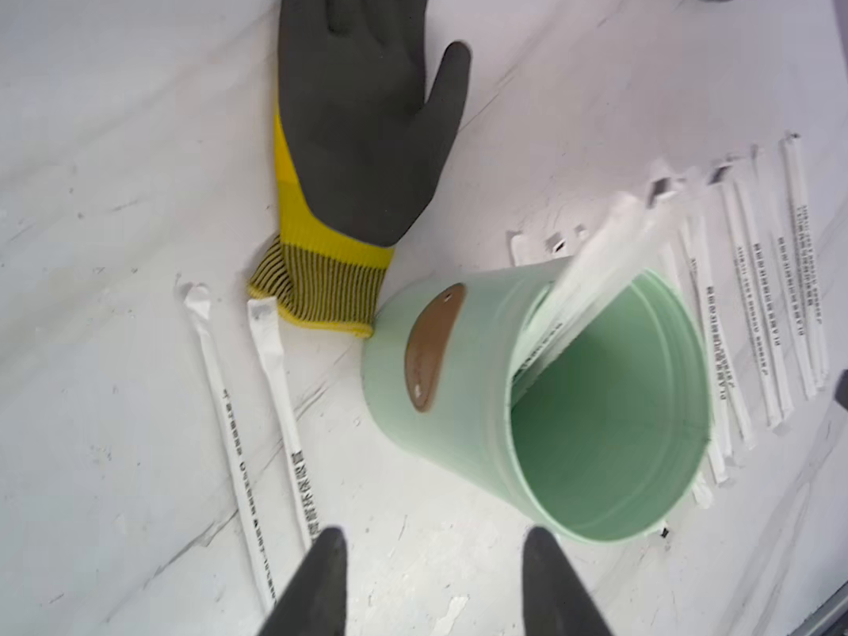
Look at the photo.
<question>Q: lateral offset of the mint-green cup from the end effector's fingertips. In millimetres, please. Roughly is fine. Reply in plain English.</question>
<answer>74 millimeters to the right, approximately.</answer>
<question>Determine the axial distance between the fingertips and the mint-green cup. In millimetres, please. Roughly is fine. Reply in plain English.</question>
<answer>Something like 135 millimeters.</answer>
